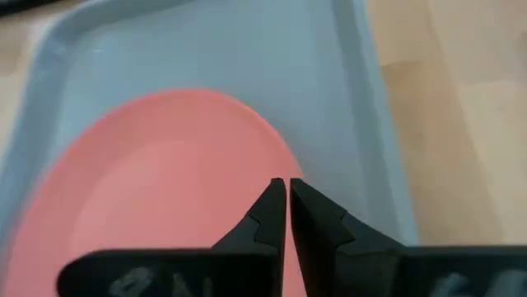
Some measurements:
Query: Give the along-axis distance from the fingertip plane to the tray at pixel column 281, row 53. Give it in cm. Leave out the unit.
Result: 16.6
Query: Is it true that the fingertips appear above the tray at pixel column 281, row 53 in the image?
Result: no
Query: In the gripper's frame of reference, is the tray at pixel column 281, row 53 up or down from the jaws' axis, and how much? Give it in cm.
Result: 5.1 up
